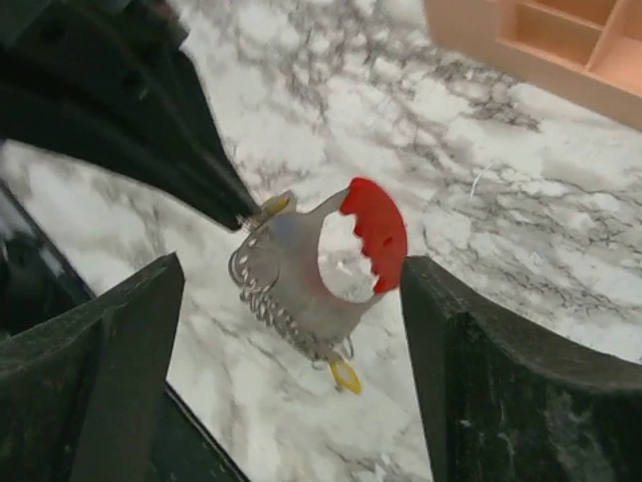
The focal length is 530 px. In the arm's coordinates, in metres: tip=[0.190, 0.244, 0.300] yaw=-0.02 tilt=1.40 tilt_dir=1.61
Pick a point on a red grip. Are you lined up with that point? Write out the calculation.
Red grip: pixel (382, 230)
Spot straight below the gripper: (423, 404)
Error right in the image ≈ 0.008 m (measured in the arm's xy plane; from this camera angle, the point appears left of the landing spot)
Error up in the image ≈ 0.064 m
Image right, in the arm's axes = (cos(yaw), sin(yaw)) = (cos(-0.02), sin(-0.02)) = (1.000, -0.020)
Image up, in the arm's axes = (-sin(yaw), cos(yaw)) = (0.020, 1.000)
Move = error right * image right + error up * image up = 0.008 * (1.000, -0.020) + 0.064 * (0.020, 1.000) = (0.009, 0.064) m
Target = tip + move = (0.190, 0.244) + (0.009, 0.064) = (0.199, 0.308) m
Length of the move = sqrt(0.009^2 + 0.064^2) = 0.065 m
Lined up (within 0.02 m)? 0.065 >= 0.02, so no
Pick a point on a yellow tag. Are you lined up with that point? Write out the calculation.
Yellow tag: pixel (343, 373)
Spot straight below the gripper: (423, 404)
Error right in the image ≈ -0.060 m
Error up in the image ≈ 0.027 m
Image right, in the arm's axes = (cos(yaw), sin(yaw)) = (cos(-0.02), sin(-0.02)) = (1.000, -0.020)
Image up, in the arm's axes = (-sin(yaw), cos(yaw)) = (0.020, 1.000)
Move = error right * image right + error up * image up = -0.060 * (1.000, -0.020) + 0.027 * (0.020, 1.000) = (-0.059, 0.028) m
Target = tip + move = (0.190, 0.244) + (-0.059, 0.028) = (0.131, 0.272) m
Length of the move = sqrt((-0.059)^2 + 0.028^2) = 0.065 m
Lined up (within 0.02 m)? 0.065 >= 0.02, so no
